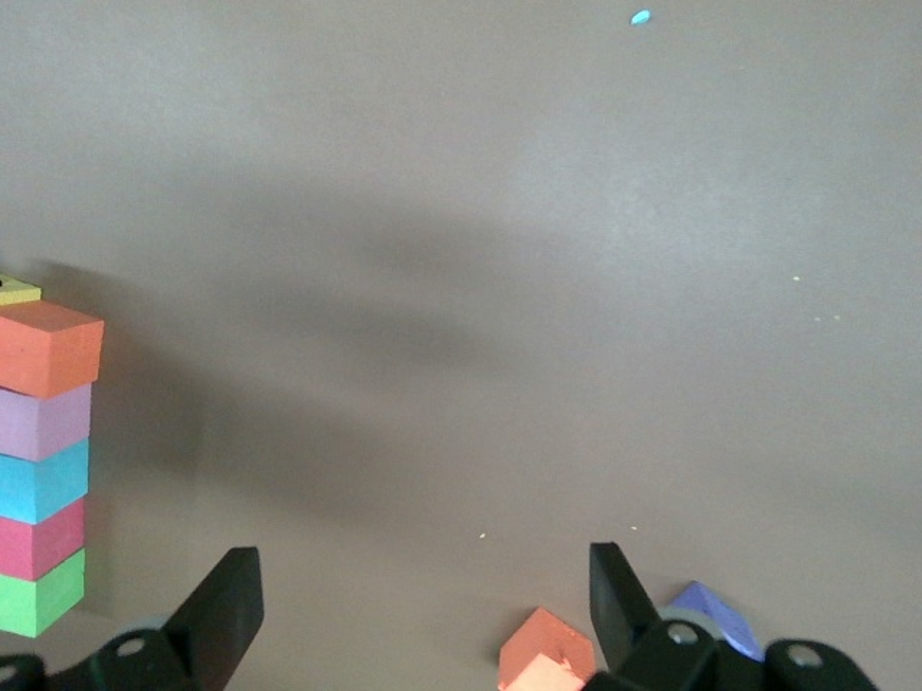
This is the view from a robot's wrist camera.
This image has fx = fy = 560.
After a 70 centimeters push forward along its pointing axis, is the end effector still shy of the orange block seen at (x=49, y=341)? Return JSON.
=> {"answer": false}
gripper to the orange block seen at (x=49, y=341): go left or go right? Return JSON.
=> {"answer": "left"}
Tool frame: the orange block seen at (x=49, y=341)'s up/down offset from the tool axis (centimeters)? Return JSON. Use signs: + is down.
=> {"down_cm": -3.2}
